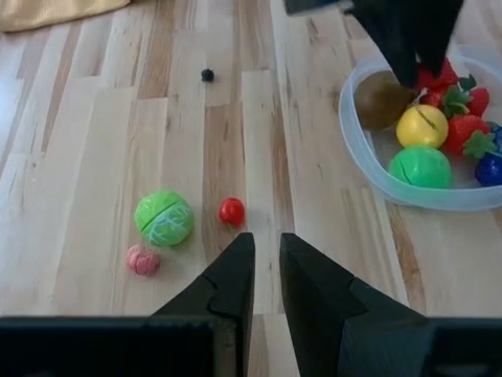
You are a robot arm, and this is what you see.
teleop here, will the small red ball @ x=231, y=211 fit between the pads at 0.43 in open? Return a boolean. false
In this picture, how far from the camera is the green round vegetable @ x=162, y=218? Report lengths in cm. 27.9 cm
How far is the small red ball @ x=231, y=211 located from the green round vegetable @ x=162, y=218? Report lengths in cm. 6.0 cm
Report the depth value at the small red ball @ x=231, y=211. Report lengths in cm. 30.1 cm
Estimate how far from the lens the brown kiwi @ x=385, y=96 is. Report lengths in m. 0.315 m
